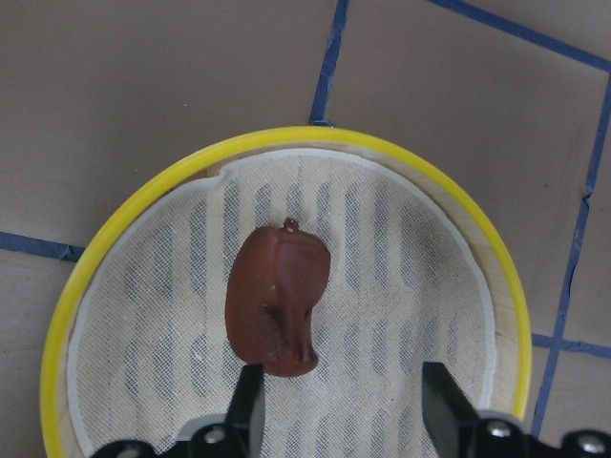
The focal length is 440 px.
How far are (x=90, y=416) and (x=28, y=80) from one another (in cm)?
20.4

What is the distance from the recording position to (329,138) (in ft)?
0.701

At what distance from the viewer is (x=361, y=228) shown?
10.07 inches

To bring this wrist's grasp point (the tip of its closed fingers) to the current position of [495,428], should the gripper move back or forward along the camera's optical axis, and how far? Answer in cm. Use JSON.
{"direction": "back", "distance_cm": 5.1}

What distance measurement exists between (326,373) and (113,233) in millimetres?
145

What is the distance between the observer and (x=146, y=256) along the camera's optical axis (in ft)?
0.735

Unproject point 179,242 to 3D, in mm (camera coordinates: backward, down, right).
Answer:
(-230, 6, -67)

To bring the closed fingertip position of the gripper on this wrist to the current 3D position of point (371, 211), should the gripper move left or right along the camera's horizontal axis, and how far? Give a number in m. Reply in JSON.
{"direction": "right", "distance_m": 0.024}

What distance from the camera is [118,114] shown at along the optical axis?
11.27 inches

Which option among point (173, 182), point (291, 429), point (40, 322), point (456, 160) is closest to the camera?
point (173, 182)

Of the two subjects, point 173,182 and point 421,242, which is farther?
point 421,242

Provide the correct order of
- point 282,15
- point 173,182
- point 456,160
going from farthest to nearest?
point 456,160
point 282,15
point 173,182

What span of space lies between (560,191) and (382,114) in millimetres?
169

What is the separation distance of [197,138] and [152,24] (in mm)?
78

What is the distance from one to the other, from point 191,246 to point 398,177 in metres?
0.117

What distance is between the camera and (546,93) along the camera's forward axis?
0.360 meters

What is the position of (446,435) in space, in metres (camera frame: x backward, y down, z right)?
(-0.127, 0.059, 0.040)

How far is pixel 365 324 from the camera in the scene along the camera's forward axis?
26.6 cm

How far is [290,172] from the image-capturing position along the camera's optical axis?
23.5cm

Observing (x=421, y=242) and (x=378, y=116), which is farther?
(x=378, y=116)

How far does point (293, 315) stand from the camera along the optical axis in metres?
0.223

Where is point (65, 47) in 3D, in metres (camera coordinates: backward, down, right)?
(-0.277, -0.115, -0.152)

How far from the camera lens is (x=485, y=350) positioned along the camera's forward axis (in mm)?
254

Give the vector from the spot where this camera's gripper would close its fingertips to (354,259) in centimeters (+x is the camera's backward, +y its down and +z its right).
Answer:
(-10.0, -4.1, 1.5)

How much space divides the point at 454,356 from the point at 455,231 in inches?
2.96

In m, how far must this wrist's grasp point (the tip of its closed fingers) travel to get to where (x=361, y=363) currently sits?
0.110

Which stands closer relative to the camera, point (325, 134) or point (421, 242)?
point (325, 134)
